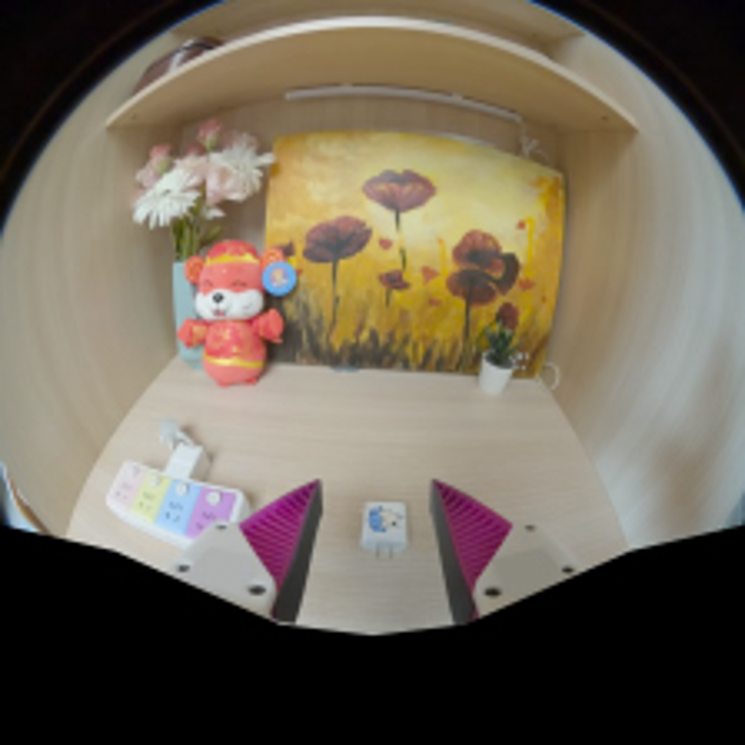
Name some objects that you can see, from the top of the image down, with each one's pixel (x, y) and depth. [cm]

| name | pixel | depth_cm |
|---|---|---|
| pink flower | [197, 167] | 30.1 |
| pink flower | [221, 184] | 33.9 |
| white flower | [174, 194] | 30.2 |
| poppy flower painting | [404, 247] | 45.6 |
| blue vase | [184, 291] | 42.9 |
| red plush toy | [234, 330] | 43.9 |
| small potted plant | [497, 340] | 47.8 |
| white plug | [187, 460] | 29.9 |
| colorful power strip | [174, 510] | 23.4 |
| white charger | [384, 523] | 26.8 |

